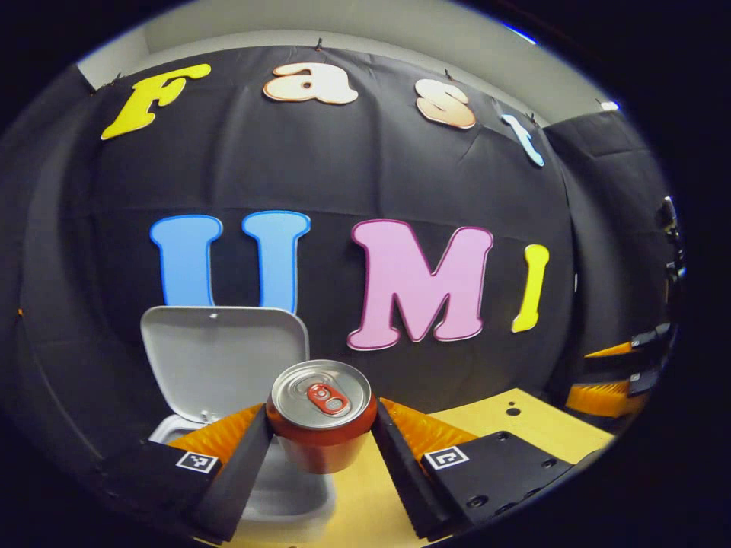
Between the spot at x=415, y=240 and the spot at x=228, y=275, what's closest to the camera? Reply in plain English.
Between the spot at x=415, y=240 and the spot at x=228, y=275, the one that comes first in depth is the spot at x=228, y=275.
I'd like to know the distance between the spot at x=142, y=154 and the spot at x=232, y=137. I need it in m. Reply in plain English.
From the spot at x=142, y=154 to the spot at x=232, y=137 it is 0.228 m.
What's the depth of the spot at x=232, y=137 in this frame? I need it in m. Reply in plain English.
From the lens, the spot at x=232, y=137 is about 0.375 m away.
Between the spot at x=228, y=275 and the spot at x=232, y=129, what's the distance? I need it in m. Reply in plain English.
The distance of the spot at x=228, y=275 from the spot at x=232, y=129 is about 0.359 m.
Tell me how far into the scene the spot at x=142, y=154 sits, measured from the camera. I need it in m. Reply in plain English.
The camera sees the spot at x=142, y=154 at a depth of 0.304 m.
